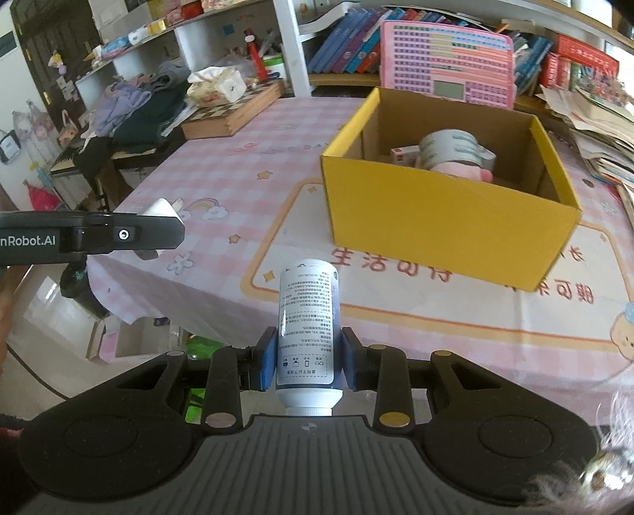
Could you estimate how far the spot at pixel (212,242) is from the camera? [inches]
15.0
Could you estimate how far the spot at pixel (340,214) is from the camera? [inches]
11.8
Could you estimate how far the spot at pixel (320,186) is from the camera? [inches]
16.6
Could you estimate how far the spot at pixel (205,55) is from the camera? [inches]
32.5
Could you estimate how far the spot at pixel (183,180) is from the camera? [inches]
20.1
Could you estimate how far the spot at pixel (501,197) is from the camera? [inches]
7.8
